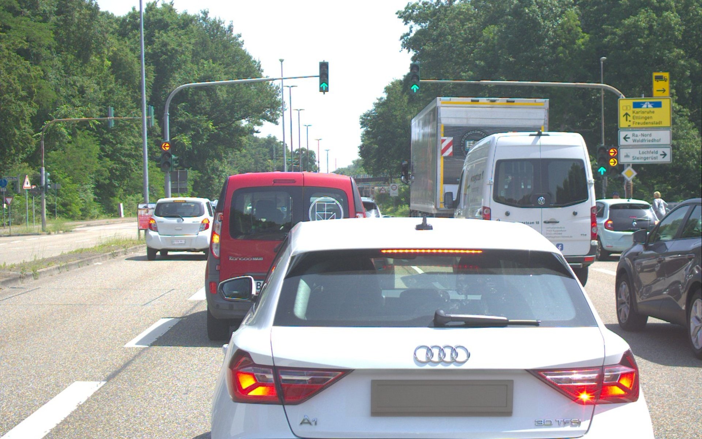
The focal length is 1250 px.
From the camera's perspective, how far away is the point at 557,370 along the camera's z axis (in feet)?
14.7

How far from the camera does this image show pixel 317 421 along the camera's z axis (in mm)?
4494

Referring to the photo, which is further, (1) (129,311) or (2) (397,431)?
(1) (129,311)

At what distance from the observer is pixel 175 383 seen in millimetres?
10249

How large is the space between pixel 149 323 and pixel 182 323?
1.32 ft

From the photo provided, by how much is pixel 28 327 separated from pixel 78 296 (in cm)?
468

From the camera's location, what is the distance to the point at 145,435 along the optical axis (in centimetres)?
810

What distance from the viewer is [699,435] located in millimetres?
8143

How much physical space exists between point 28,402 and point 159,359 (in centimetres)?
250

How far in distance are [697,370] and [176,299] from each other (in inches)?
366

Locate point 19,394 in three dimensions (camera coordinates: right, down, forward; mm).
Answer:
(-2530, 1366, 9630)

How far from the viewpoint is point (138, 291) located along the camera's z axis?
2012 centimetres

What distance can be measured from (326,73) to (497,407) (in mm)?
43602

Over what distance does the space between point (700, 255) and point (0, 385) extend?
6.76 meters

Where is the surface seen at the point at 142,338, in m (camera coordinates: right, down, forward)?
(-2.23, 1.33, 13.53)

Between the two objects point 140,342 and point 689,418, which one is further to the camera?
point 140,342

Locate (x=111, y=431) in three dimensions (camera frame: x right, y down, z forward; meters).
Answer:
(-1.55, 1.40, 8.17)

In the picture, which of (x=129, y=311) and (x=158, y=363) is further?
(x=129, y=311)

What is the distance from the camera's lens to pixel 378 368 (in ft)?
14.6

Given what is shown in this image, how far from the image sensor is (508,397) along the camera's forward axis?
15.0 feet

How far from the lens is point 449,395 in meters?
4.57

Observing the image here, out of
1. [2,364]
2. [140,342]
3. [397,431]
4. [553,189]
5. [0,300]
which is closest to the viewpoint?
[397,431]

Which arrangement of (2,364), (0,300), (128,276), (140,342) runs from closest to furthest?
(2,364) → (140,342) → (0,300) → (128,276)
